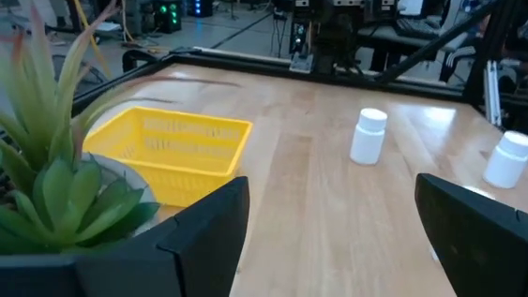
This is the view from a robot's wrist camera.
Must the jaws be moved left so they line up with the white bottle seen at column 369, row 131?
no
From the tips of the fingers, how far forward along the approach axis is the basket seen at column 180, row 147?
9.8 in more.
how much left or right till im lined up with the basket seen at column 180, row 147
Best guess: 6.4 in to the left.
How far ahead, along the approach direction, is the white bottle seen at column 369, row 131 from the gripper fingers?
Approx. 11.0 in.
